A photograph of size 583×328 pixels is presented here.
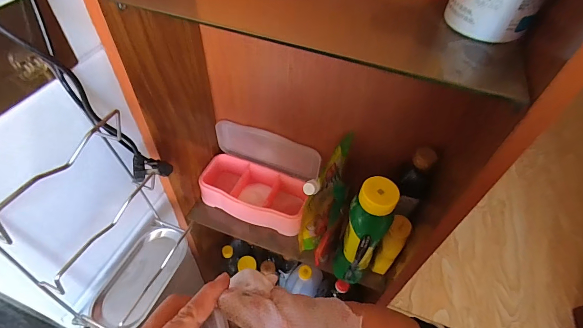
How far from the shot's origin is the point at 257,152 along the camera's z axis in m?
0.680

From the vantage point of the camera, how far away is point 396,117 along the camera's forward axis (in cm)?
50.8

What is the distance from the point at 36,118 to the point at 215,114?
0.338 metres

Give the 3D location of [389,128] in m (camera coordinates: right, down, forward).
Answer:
(0.160, -0.057, 0.534)

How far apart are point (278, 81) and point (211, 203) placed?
0.304 m

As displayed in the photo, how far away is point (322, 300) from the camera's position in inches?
11.12

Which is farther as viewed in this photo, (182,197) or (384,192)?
(182,197)

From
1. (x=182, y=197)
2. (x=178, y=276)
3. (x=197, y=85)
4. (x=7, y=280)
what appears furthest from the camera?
(x=178, y=276)

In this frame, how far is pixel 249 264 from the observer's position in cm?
90.6

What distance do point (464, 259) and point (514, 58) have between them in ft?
4.618

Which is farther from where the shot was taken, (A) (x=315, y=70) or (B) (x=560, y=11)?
(A) (x=315, y=70)

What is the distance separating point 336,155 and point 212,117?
264 mm

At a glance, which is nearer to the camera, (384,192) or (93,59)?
(93,59)

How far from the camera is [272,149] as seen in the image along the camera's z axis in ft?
2.175

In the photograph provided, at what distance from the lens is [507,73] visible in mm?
290

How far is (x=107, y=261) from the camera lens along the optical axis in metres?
0.515

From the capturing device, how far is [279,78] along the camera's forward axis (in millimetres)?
533

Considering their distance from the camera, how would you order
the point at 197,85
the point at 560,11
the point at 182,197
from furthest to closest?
the point at 182,197 > the point at 197,85 > the point at 560,11

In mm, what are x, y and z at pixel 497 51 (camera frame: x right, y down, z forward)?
(196, -107, 311)

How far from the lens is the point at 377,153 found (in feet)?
1.975

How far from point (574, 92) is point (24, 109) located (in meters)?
0.479

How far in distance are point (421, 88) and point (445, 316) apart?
1200 mm

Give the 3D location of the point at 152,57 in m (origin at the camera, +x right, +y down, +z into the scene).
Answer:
(-0.186, -0.143, 0.438)
